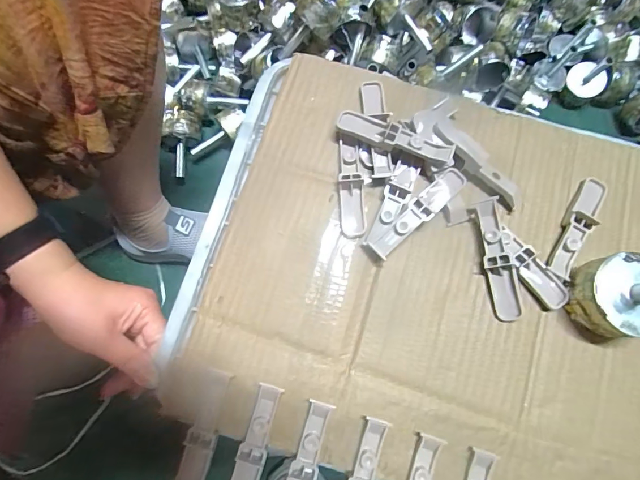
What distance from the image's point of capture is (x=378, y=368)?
1.006 ft

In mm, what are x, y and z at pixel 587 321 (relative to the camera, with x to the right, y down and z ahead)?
(210, 64, 301)

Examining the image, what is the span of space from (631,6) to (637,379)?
709 millimetres

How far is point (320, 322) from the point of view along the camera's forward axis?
1.030ft

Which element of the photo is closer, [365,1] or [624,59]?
[365,1]

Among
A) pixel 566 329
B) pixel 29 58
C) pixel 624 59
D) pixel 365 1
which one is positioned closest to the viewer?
pixel 29 58

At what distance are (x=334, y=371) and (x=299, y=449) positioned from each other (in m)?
0.062

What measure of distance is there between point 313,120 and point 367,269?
0.148 m

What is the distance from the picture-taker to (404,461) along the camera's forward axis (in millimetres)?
295

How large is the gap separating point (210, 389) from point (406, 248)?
0.637 ft

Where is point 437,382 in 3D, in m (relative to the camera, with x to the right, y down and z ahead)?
(0.093, 0.113, 0.304)

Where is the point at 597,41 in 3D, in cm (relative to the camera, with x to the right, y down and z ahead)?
(46.9, -33.7, 65.0)

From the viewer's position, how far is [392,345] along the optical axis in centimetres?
30.9

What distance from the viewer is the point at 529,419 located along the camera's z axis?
0.989 feet

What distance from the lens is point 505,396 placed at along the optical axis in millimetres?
305

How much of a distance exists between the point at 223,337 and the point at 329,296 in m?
0.092

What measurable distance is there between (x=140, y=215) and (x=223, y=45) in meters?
0.351

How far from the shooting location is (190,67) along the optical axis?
0.685 m

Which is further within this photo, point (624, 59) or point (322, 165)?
point (624, 59)

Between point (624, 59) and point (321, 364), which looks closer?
point (321, 364)

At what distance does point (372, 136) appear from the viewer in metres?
0.330

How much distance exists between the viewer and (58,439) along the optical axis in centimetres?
55.9

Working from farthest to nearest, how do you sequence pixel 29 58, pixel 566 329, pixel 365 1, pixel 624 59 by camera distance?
pixel 624 59, pixel 365 1, pixel 566 329, pixel 29 58
